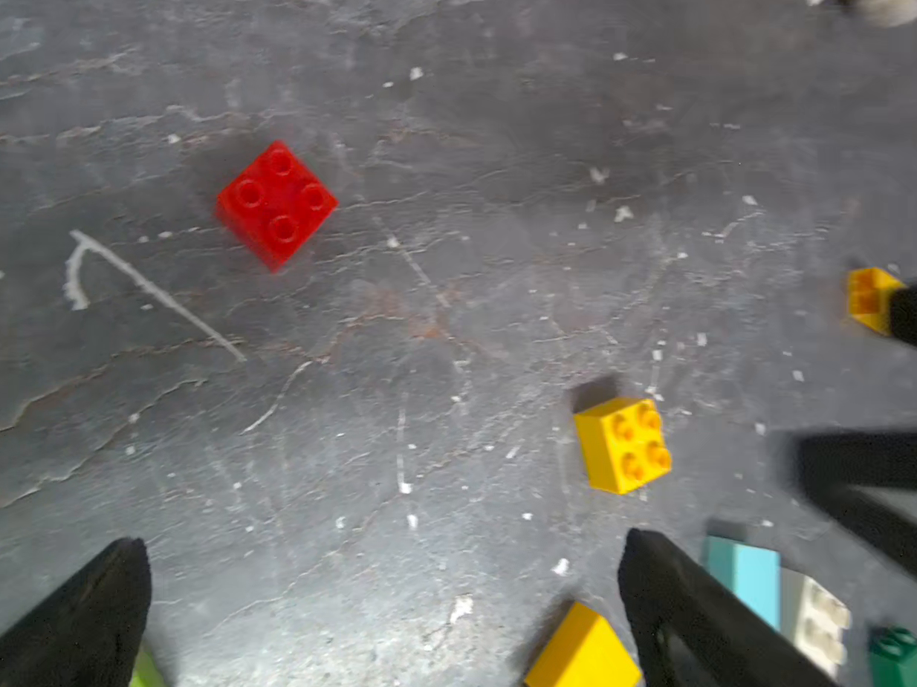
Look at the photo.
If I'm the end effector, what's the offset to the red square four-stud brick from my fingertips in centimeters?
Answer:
3.9 centimeters to the left; 3.3 centimeters up; 10.9 centimeters forward
